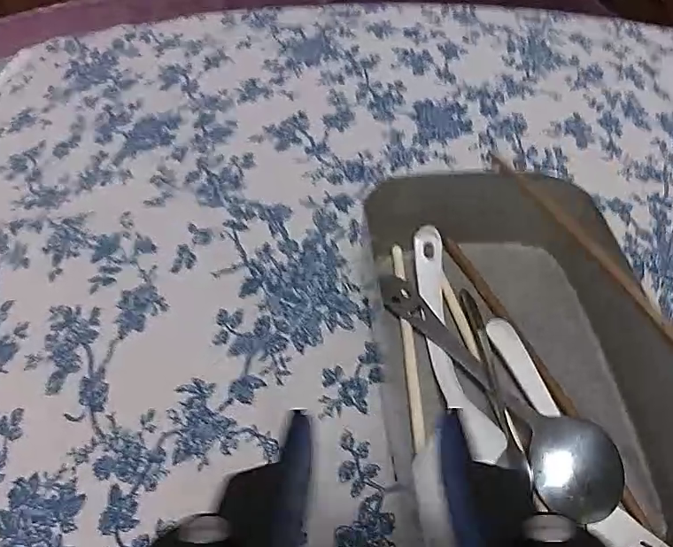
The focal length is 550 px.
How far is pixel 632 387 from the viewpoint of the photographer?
23.2 cm

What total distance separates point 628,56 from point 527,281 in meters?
0.41

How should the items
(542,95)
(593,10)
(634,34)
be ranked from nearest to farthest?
(542,95) < (634,34) < (593,10)

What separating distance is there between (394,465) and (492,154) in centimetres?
24.6

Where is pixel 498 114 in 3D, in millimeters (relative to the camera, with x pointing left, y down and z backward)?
(-130, -131, -418)

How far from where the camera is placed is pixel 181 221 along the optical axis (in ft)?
1.08

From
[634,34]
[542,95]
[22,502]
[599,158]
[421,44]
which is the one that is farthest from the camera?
[634,34]

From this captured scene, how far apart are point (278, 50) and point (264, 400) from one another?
381 millimetres

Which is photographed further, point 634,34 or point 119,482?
point 634,34

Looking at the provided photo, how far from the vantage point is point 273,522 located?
0.09 metres

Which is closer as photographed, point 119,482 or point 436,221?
point 119,482

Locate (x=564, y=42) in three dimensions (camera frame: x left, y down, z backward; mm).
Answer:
(-251, -263, -534)

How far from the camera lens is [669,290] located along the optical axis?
0.29m

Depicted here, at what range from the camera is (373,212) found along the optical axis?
0.27m

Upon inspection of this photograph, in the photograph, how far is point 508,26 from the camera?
55.3 cm

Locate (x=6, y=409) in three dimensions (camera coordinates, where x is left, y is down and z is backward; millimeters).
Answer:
(177, 70, -245)

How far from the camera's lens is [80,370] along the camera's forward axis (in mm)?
262

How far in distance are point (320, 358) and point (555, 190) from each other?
0.15 m

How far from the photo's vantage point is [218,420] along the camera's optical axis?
24.4 cm

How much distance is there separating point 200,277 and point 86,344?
7.5 centimetres

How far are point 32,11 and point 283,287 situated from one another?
4.029 feet

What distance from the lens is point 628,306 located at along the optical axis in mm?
238

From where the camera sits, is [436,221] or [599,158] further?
[599,158]
